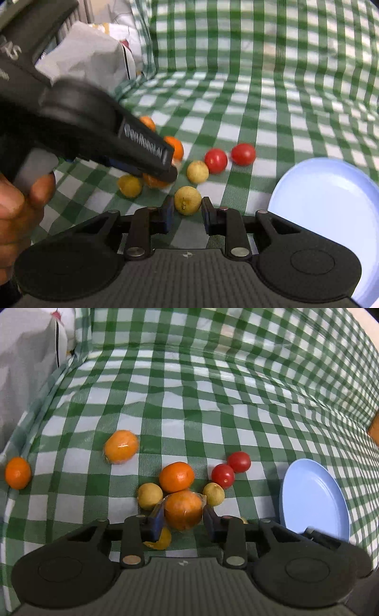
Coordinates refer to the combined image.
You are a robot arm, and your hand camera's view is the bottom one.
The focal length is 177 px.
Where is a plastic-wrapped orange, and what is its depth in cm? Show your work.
Pixel: (184, 509)
Edge pixels: (176, 530), (188, 489)
Size in the image = √((188 - 176)² + (530 - 489)²) = 43 px
Real size ≈ 3.6 cm
Depth = focal length × real size / size in the image = 177 × 3.6 / 43 = 14.8 cm
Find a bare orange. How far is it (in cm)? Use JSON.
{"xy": [176, 477], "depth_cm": 18.0}
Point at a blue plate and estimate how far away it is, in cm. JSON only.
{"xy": [315, 497], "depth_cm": 24.8}
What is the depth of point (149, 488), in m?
0.179
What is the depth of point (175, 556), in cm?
16.7
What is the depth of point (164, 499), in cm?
14.7
